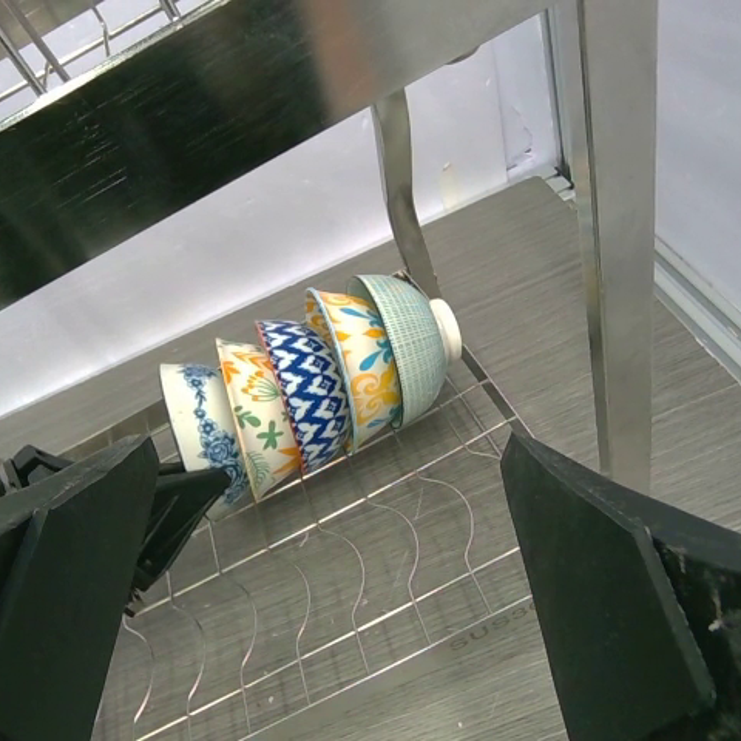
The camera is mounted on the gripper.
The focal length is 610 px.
How wide does the cream floral bowl at (263,431) measure? Answer in cm. 3.2 cm
Camera distance of the cream floral bowl at (263,431)? Answer in cm. 38.4 cm
wondering how long the cream floral bowl at (263,431) is
Answer in cm. 9.5 cm
